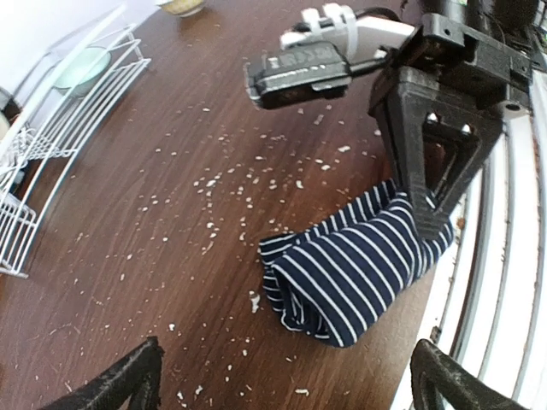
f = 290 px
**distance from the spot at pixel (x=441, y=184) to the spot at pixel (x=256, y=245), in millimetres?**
128 millimetres

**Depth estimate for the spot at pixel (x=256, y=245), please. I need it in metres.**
0.200 metres

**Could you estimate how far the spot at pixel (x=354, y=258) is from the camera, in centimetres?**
12.9 centimetres

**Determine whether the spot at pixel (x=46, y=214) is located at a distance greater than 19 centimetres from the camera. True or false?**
True

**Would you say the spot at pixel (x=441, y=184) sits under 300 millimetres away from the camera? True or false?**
True

